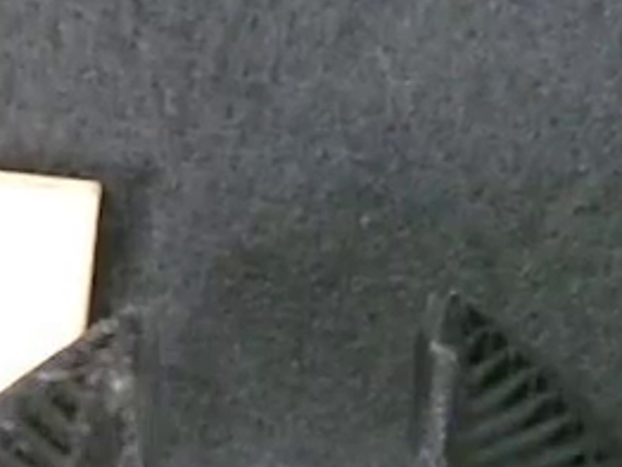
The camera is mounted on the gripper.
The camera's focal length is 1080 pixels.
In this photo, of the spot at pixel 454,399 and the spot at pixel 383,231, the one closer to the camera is the spot at pixel 454,399.
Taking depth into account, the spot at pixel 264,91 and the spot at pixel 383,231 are 2.3 centimetres apart.
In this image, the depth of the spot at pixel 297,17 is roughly 12.5 centimetres.
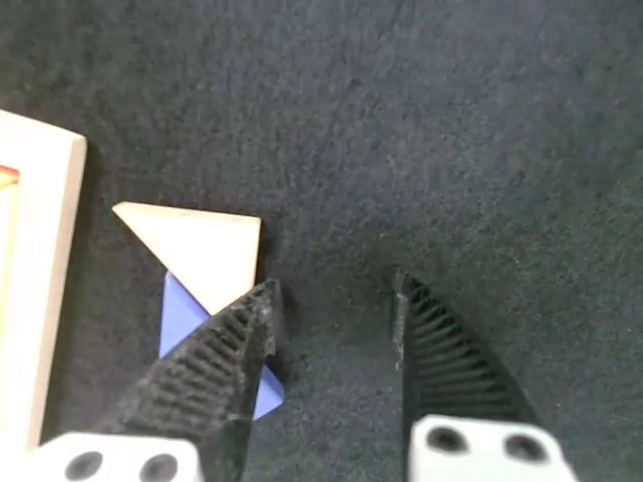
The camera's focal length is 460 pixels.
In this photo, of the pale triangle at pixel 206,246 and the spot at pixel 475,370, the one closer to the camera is the spot at pixel 475,370.
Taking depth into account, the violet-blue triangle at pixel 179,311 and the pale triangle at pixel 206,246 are 2.0 centimetres apart.
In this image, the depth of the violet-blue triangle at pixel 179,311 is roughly 11.9 centimetres.
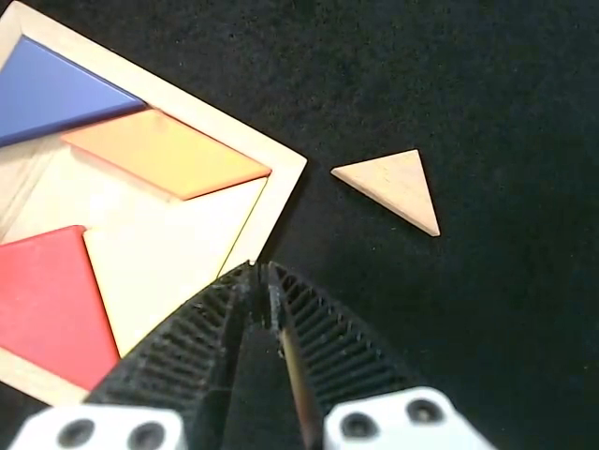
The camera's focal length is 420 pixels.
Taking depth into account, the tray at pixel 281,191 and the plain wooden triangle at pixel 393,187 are 4.4 centimetres apart.
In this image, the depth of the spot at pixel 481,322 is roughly 17.4 centimetres.
